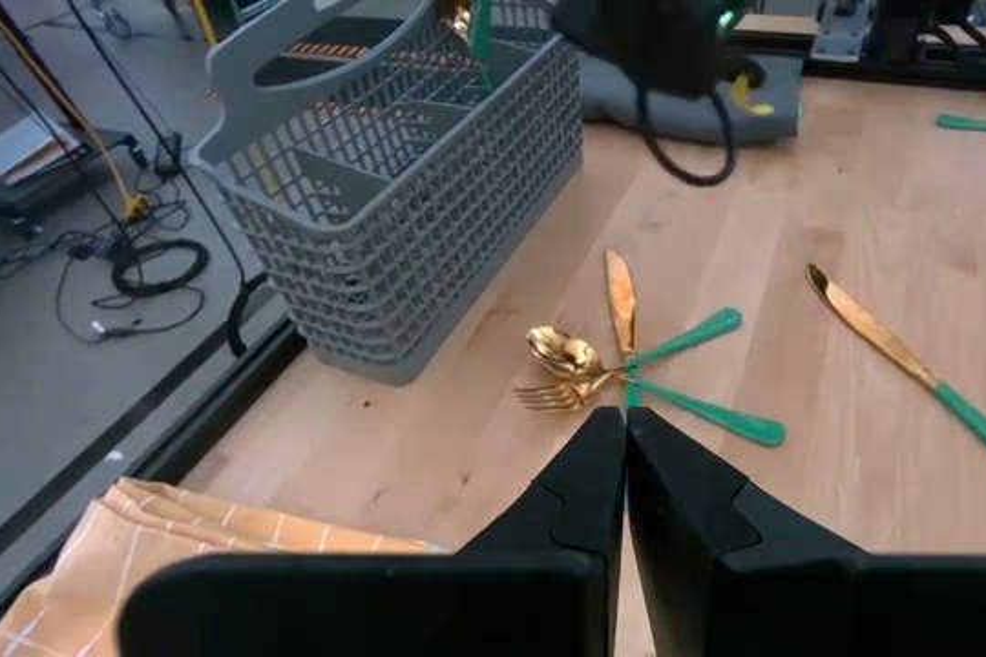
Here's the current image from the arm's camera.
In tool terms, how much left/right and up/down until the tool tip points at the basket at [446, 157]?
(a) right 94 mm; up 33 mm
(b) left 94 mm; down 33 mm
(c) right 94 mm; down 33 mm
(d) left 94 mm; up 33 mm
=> d
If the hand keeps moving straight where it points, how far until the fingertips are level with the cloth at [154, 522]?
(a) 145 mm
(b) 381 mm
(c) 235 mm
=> a
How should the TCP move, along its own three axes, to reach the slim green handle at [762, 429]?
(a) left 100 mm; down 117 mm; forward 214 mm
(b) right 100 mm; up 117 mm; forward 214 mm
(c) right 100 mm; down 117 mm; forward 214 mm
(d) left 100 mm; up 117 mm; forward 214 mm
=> c
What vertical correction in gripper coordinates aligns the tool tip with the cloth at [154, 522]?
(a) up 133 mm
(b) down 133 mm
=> b
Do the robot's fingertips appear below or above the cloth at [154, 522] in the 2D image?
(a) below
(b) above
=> b
